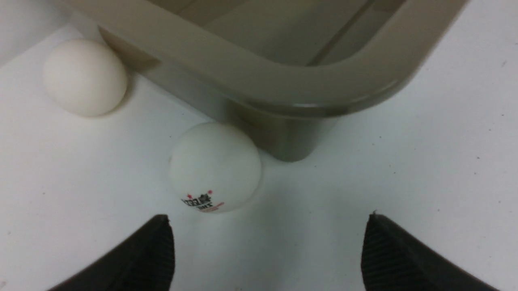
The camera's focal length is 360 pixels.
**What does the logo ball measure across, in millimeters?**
40 mm

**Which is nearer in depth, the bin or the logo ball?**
The bin

